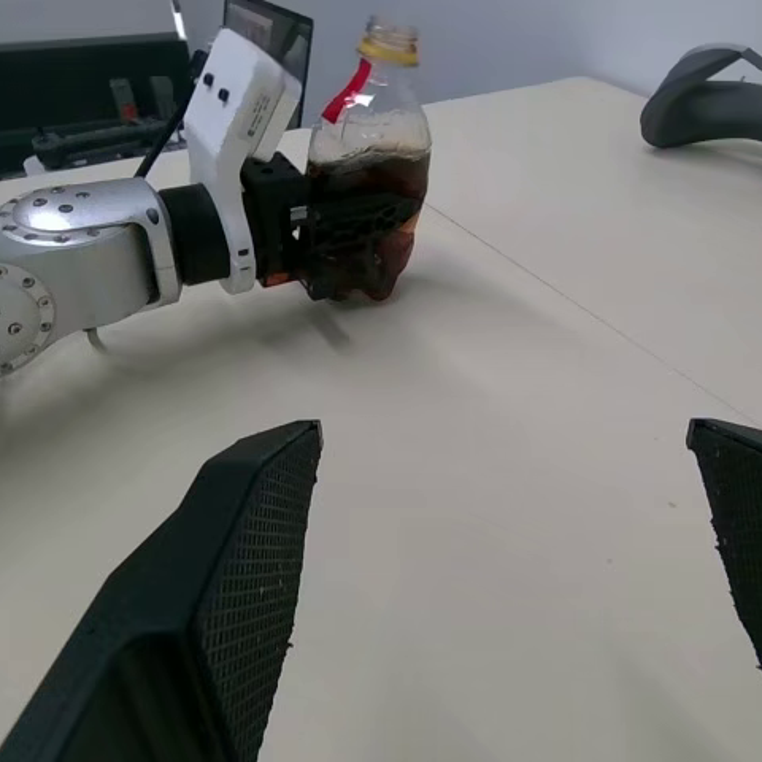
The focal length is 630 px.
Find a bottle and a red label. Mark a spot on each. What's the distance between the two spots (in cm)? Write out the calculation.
Bottle: pixel (372, 142), depth ~ 30.4 cm
Red label: pixel (346, 96), depth ~ 30.2 cm
Difference in the image plane ~ 2.5 cm
Depth difference = 30.4 - 30.2 = 0.2 cm
Total distance = sqrt(difference in the image plane**2 + depth difference**2) = sqrt(2.5**2 + 0.2**2) = 2.5 cm
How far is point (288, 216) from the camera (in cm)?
30.5
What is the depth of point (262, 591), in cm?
7.3
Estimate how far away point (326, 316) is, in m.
0.365
